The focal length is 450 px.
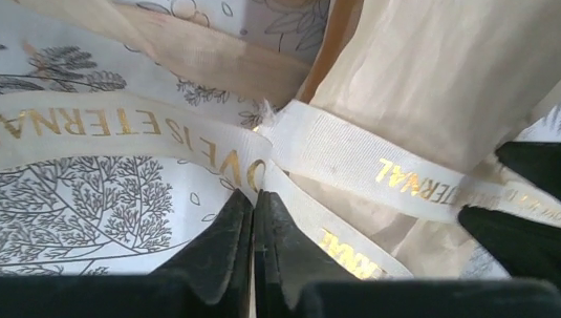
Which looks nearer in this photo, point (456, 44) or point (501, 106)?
point (456, 44)

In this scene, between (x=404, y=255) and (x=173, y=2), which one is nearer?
(x=173, y=2)

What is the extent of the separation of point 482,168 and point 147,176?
0.15 metres

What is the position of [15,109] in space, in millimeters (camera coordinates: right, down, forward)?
(-85, -16, 140)

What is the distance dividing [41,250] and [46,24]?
8.0 centimetres

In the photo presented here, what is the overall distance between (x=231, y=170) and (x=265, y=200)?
3.5 centimetres

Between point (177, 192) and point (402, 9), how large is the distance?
0.11m

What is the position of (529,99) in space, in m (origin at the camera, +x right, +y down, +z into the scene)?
(0.109, -0.026, 0.200)

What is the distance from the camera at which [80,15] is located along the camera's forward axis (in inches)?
5.56

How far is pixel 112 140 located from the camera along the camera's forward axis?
0.522 feet

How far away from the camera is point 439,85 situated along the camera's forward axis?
0.18 m

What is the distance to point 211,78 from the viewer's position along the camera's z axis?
0.568 feet

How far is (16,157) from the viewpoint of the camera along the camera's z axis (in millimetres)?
145

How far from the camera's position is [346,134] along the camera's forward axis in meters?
0.17

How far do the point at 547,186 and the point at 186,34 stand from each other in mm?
187

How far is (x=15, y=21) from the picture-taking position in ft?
0.44

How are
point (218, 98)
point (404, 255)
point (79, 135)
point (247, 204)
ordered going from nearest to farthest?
point (247, 204)
point (79, 135)
point (218, 98)
point (404, 255)

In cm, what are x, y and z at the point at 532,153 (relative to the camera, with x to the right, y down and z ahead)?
(12.0, -0.3, 21.8)

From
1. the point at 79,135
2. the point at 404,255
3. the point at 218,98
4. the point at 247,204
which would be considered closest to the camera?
the point at 247,204

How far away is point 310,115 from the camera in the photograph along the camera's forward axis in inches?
6.27

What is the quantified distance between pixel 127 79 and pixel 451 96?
125 millimetres

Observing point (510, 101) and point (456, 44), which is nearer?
point (456, 44)

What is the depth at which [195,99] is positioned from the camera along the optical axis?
0.569 feet
